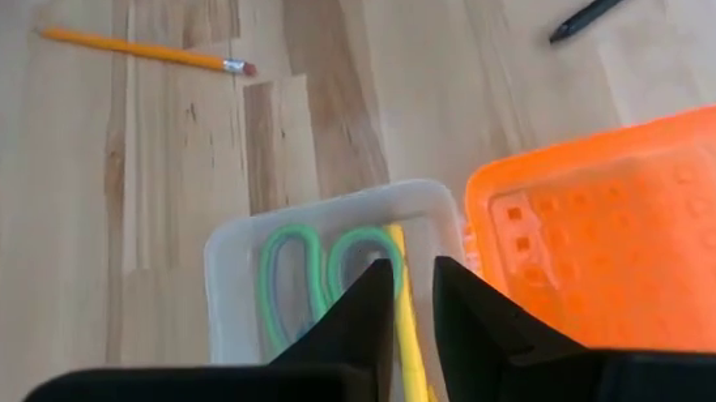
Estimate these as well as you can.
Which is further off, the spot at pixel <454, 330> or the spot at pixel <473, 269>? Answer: The spot at pixel <473, 269>
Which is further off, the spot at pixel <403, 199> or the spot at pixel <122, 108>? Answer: The spot at pixel <122, 108>
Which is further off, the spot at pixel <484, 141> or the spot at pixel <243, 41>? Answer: The spot at pixel <243, 41>
